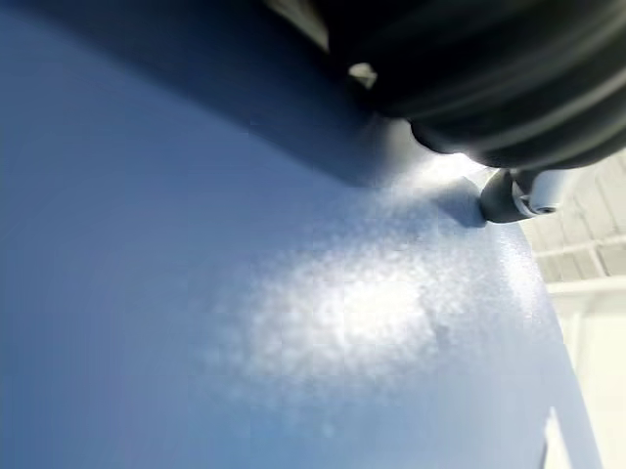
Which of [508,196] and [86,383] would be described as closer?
[86,383]

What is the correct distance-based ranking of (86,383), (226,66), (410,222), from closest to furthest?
(86,383) → (226,66) → (410,222)

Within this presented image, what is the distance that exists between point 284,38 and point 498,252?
0.334 ft

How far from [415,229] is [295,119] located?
42mm

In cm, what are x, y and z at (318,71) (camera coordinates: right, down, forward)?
(-0.1, -4.1, 7.1)

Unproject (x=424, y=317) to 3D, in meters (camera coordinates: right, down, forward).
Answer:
(0.024, 0.016, 0.072)

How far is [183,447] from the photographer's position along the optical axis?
0.112 ft

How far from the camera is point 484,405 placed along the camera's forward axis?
0.081 meters

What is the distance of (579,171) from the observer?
89 millimetres

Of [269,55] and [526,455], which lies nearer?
[269,55]

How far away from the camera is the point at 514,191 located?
0.110m

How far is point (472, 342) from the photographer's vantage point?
0.278 feet

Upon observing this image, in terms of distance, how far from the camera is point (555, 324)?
13.9cm

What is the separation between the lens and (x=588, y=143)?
0.178 feet

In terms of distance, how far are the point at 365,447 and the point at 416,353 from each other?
2.3 cm

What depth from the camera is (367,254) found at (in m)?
0.065

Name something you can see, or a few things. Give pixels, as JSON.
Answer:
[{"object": "blue cover", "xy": [245, 323]}]

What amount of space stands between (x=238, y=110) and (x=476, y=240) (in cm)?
9.0
